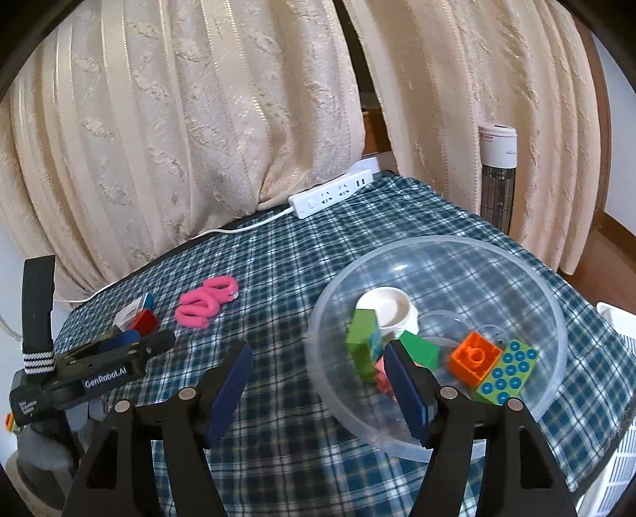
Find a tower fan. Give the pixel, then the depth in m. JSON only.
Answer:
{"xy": [499, 175], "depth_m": 0.440}

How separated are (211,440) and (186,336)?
274mm

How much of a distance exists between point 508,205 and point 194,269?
0.788 m

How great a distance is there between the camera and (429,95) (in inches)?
14.76

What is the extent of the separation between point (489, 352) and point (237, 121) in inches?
20.46

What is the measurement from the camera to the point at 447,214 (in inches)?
13.29

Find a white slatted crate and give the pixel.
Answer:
[625,461]

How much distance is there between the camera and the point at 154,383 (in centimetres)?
23.6

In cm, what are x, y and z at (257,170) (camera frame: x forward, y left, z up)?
(46.1, 12.8, 22.6)

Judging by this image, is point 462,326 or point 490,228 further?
point 490,228

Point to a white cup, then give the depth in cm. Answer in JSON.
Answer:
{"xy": [392, 308], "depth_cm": 21.2}

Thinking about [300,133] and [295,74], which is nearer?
[295,74]

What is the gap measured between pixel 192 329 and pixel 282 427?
19.9 centimetres

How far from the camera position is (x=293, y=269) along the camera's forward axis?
0.341m

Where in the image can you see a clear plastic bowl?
[529,278]

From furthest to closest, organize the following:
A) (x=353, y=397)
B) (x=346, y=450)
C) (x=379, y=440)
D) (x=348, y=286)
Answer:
(x=348, y=286) → (x=353, y=397) → (x=346, y=450) → (x=379, y=440)

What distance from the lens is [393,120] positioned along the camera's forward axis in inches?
18.03

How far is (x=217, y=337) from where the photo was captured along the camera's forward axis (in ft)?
0.900

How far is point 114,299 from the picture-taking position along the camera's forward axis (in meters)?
0.474

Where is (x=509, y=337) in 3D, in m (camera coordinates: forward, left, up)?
(0.167, -0.171, -0.051)

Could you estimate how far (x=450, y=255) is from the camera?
0.861 feet
